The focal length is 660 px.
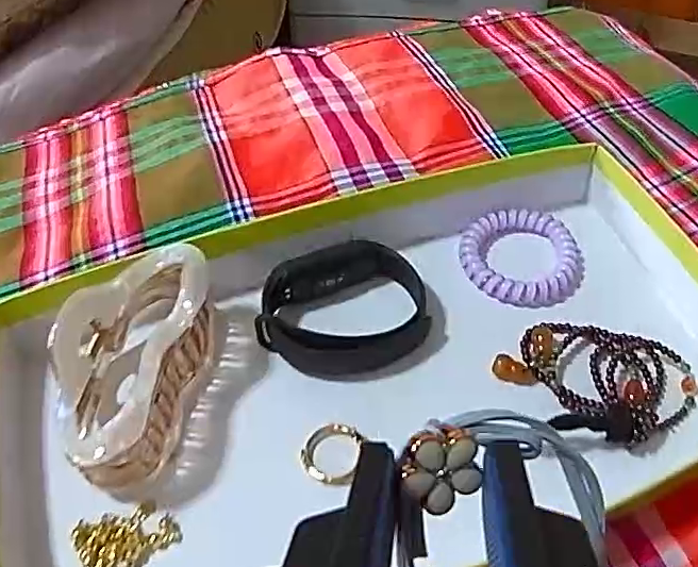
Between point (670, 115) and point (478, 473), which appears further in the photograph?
point (670, 115)

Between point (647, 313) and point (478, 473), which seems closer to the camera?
point (478, 473)

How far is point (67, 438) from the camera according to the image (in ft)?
0.638

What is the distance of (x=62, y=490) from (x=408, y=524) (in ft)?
0.511

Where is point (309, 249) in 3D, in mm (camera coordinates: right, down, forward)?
(-17, -14, 269)

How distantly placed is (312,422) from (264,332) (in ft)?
0.130

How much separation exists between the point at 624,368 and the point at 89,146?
0.302 m

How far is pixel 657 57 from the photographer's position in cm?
39.4

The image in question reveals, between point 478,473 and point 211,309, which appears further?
point 211,309

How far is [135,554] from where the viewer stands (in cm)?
19.8

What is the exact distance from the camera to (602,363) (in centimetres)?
23.7

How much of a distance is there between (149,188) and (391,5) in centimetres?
71.0

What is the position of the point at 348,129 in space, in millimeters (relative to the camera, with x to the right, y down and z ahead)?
(-1, -80, 335)

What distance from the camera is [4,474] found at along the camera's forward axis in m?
0.207

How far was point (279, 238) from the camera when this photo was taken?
10.37 inches

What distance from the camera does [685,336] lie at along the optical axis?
24.4 centimetres

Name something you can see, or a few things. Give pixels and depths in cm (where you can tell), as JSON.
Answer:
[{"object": "black band", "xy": [344, 305]}, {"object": "gold chain", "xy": [126, 534]}, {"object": "gold ring", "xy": [330, 449]}, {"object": "purple coil tie", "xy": [519, 257]}, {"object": "flower charm", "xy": [439, 470], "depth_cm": 11.8}, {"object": "bead bracelet", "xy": [604, 374]}]

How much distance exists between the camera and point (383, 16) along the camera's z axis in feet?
3.015
